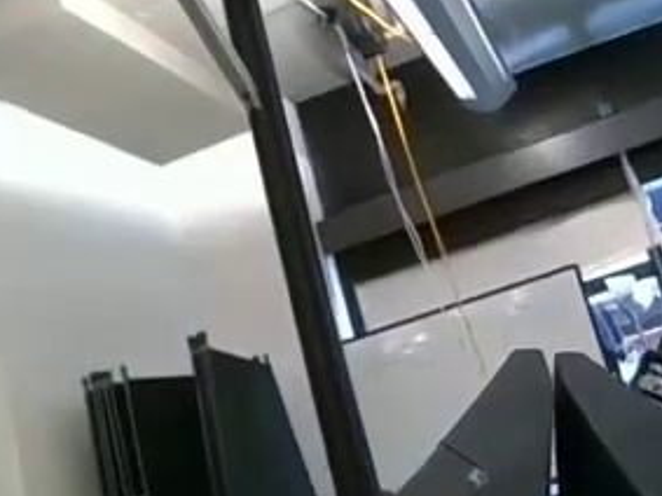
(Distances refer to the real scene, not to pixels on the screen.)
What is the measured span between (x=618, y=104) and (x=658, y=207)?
0.583 metres

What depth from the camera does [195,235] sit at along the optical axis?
4141 millimetres

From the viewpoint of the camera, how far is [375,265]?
14.160ft

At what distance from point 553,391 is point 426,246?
414.4 centimetres

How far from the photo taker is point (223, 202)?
162.92 inches

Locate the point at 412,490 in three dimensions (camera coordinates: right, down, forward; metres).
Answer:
(0.007, 0.021, 0.066)

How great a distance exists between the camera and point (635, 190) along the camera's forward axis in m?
3.774

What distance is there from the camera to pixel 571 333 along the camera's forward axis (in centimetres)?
356.6

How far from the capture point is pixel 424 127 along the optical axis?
4.198 meters

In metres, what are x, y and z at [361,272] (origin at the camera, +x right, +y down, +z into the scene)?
(0.187, 0.137, 4.343)

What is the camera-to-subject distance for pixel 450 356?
3.837 metres

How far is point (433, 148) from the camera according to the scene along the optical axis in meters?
4.150

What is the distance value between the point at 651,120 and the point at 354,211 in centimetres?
167.9

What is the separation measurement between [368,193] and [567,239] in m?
1.133

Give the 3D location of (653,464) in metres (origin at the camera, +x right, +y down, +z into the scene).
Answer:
(0.030, 0.020, 0.067)

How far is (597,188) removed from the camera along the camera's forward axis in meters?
3.883
